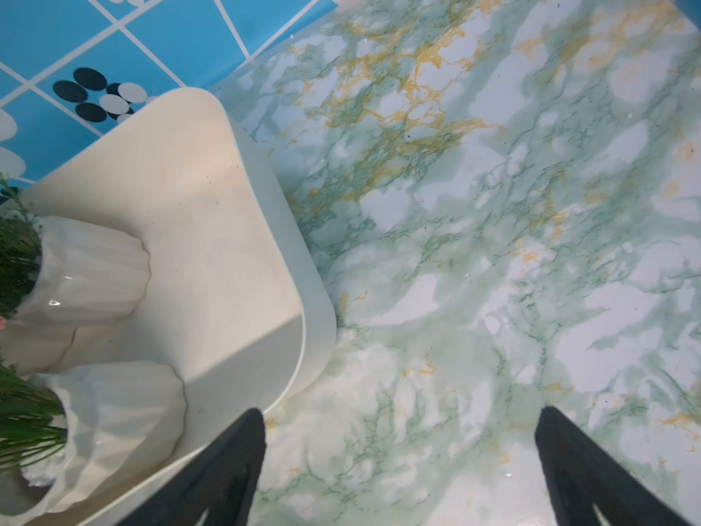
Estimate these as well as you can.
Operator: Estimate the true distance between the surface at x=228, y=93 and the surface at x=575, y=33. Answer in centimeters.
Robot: 37.0 centimeters
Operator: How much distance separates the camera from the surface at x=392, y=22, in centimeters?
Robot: 31.2 centimeters
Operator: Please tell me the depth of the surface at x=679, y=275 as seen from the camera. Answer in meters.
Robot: 0.190 meters
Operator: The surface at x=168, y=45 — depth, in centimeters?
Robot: 35.0 centimeters
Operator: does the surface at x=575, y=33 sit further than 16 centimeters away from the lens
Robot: Yes
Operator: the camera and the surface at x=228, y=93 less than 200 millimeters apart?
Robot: No
